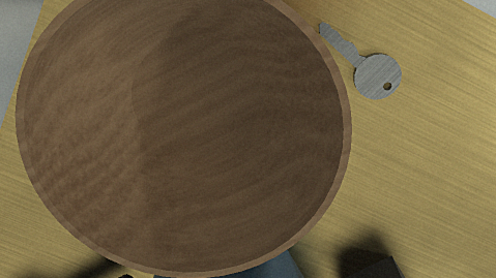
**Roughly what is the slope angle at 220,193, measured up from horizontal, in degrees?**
~51°.

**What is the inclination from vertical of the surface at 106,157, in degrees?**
~37°.

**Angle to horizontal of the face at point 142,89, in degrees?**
~0°.

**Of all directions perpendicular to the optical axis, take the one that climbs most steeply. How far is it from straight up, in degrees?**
~67°.

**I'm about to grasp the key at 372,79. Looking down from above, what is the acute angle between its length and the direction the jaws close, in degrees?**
~34°.

